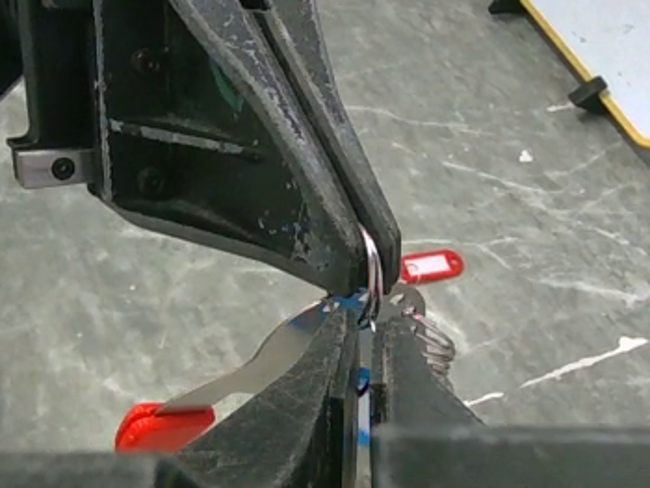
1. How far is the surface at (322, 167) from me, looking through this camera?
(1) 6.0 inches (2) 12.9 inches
1
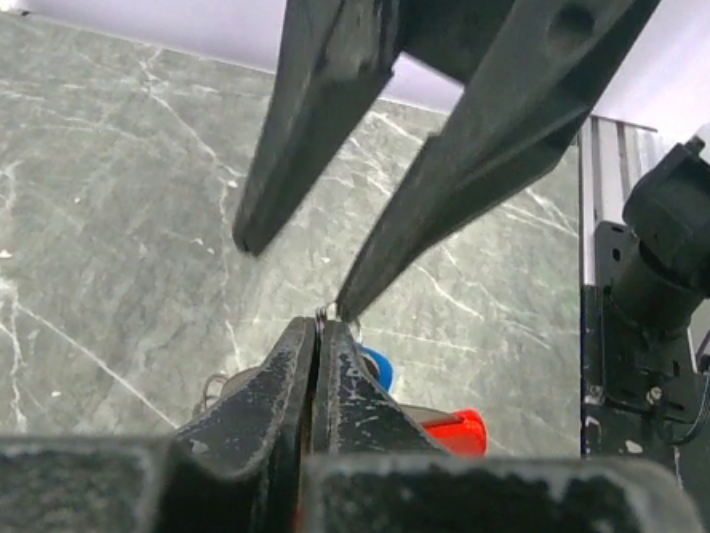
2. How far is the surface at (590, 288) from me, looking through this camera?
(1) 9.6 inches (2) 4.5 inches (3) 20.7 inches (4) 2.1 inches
3
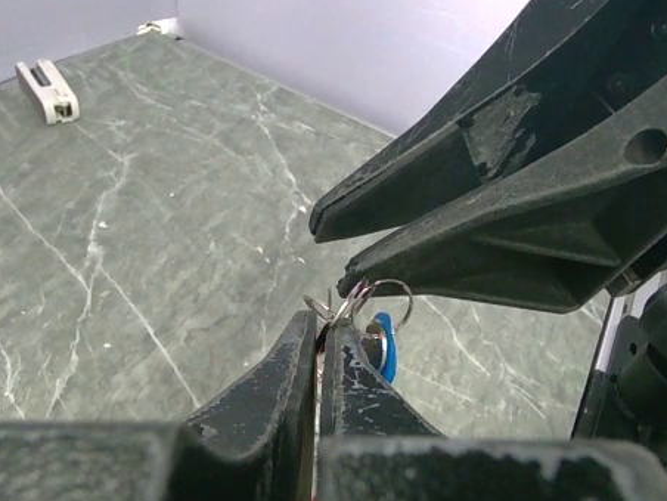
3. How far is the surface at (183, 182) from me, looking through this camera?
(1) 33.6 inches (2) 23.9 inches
2
